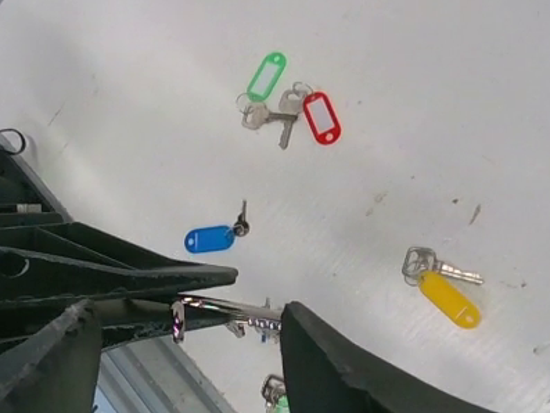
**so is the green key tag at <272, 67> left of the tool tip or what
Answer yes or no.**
No

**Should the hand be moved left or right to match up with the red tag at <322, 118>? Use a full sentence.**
In this image, the red tag at <322, 118> sits on the gripper's right.

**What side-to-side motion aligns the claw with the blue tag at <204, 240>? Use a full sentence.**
Relative to the jaws, the side-to-side position of the blue tag at <204, 240> is 8 mm to the right.

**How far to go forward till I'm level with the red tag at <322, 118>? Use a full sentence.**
The approach-axis offset between the TCP and the red tag at <322, 118> is 285 mm.

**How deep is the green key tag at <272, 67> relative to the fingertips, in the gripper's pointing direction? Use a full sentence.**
Along the gripper's pointing direction, the green key tag at <272, 67> lies ahead of the fingertips by 347 mm.

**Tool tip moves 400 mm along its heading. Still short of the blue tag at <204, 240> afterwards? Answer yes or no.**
No

